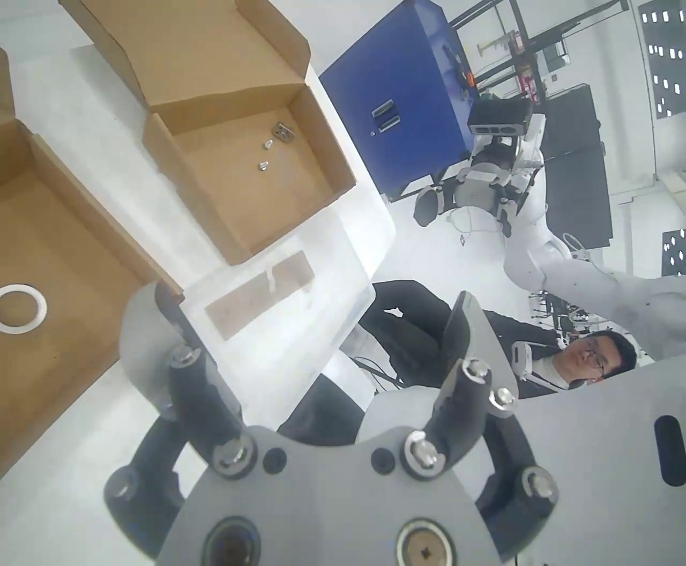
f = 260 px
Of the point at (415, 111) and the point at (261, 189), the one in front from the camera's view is the point at (261, 189).
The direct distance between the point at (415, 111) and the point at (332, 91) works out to 424 millimetres.
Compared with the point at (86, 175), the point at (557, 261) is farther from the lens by 242 millimetres.
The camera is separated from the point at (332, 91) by 1206 millimetres.
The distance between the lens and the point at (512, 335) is 1056 millimetres.
